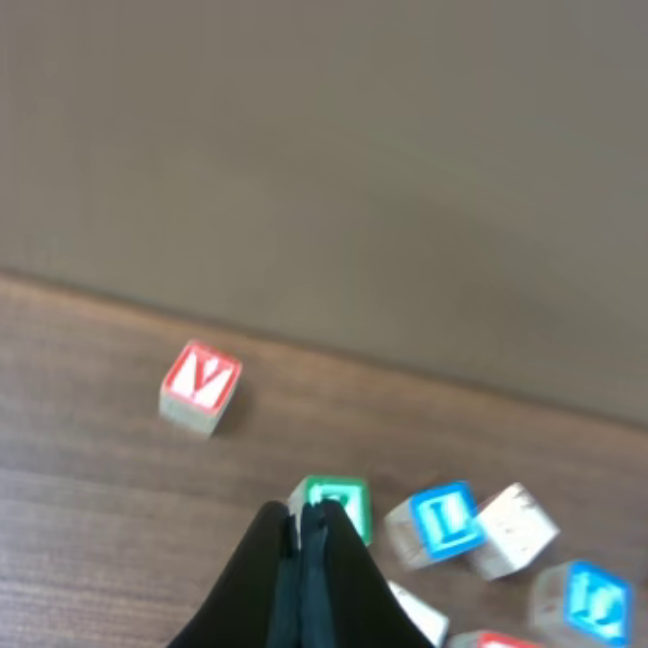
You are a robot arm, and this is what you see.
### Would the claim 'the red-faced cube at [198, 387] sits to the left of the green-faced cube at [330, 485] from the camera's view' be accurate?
Yes.

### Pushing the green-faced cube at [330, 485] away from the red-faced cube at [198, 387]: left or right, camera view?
Right.

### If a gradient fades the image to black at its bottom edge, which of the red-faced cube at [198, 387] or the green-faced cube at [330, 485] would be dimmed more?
The green-faced cube.

